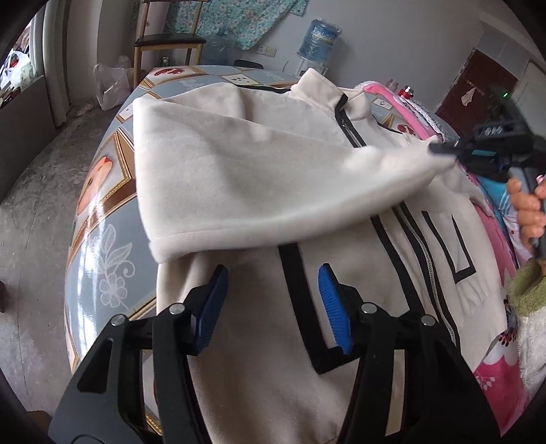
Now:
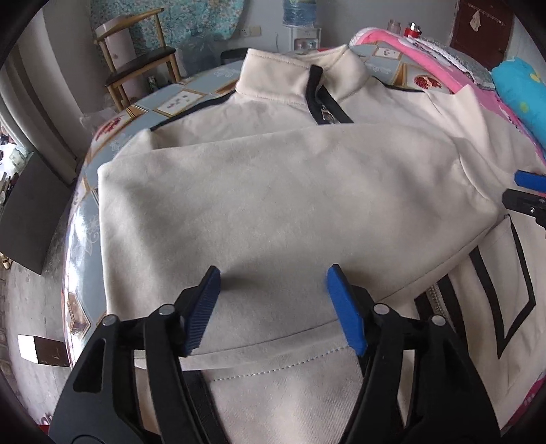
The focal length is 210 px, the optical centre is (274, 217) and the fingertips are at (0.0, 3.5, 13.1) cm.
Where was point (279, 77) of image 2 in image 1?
[323, 92]
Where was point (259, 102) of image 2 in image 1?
[307, 102]
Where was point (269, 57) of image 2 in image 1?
[321, 78]
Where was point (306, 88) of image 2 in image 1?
[336, 106]
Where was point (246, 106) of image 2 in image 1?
[299, 101]
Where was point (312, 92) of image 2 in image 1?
[338, 109]
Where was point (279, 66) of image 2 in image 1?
[325, 86]
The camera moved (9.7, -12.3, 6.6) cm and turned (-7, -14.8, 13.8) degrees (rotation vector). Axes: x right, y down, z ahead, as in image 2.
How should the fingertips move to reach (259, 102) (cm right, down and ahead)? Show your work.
Match in image 1: (307, 102)
Lens distortion: large, but it mostly cancels out here
Corrected for the turn = (307, 102) rotated by (7, 14.8, -13.8) degrees = (334, 45)
Parallax in x = 334 − 259 = 75 px
Pixels from centre = 334 − 274 = 60 px
Depth = (focal length × move right − pixels from centre × move ahead) / parallax = (210 × 9.7 − 60 × 6.6) / 75 = (2037 − 396) / 75 = 1641 / 75 = 21.9 cm
Right of the camera ≈ -1.8 cm
Down from the camera ≈ -13.4 cm
From the fingertips = (right, down, depth) − fingertips = (-1.8, -13.4, 21.9) − (0.0, 3.5, 13.1) = (-1.8, -16.9, 8.8) cm
Would the fingertips close on that exact spot? no
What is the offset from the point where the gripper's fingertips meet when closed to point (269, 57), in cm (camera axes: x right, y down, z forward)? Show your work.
Match in image 1: (321, 78)
Lens distortion: too large to triangulate
Depth ≈ 18.9 cm
Right of the camera ≈ -0.6 cm
Down from the camera ≈ -18.2 cm
From the fingertips = (right, down, depth) − fingertips = (-0.6, -18.2, 18.9) − (0.0, 3.5, 13.1) = (-0.6, -21.7, 5.8) cm
Would the fingertips close on that exact spot? no
